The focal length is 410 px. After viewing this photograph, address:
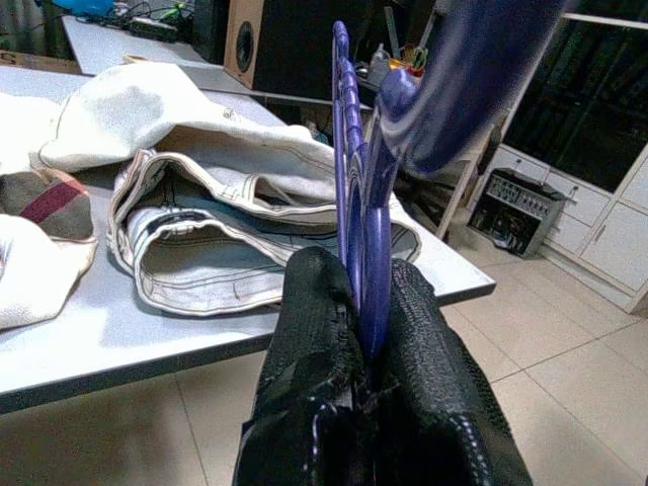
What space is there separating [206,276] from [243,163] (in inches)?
5.12

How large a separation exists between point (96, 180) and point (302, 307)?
42.5 cm

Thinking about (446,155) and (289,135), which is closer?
(446,155)

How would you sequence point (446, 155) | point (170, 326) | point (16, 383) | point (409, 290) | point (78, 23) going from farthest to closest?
1. point (78, 23)
2. point (170, 326)
3. point (16, 383)
4. point (409, 290)
5. point (446, 155)

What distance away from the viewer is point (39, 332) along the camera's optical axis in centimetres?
24.5

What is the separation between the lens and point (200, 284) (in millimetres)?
303

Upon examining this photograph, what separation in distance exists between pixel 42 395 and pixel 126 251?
109 mm

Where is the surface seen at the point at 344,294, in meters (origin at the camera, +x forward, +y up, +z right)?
(0.074, -0.010, 0.004)

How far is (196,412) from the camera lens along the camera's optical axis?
3.216ft

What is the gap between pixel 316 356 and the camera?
0.060 meters

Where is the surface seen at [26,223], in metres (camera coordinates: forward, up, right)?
(0.279, 0.010, -0.200)

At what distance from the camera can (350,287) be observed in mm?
77

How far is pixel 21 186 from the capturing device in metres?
0.310

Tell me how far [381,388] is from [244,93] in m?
0.945

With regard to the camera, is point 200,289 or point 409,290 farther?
point 200,289

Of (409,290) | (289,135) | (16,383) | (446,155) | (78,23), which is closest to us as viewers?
(446,155)

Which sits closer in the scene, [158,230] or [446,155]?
[446,155]

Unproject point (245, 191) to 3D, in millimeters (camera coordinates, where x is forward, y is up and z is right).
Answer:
(353, 40, -65)

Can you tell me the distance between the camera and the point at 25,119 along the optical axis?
17.99 inches

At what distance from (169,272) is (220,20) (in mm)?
1013

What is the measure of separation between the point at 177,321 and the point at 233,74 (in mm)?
922

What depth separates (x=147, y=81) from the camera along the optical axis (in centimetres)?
41.7

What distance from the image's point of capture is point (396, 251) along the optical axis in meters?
0.342
